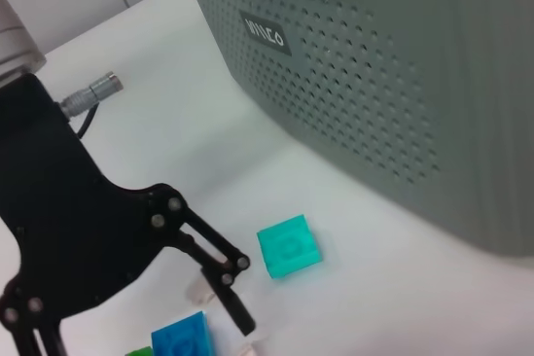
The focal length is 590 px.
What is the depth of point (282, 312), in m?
0.324
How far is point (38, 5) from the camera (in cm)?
75.4
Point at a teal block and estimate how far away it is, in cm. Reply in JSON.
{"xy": [290, 246], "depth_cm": 34.4}
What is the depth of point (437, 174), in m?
0.286
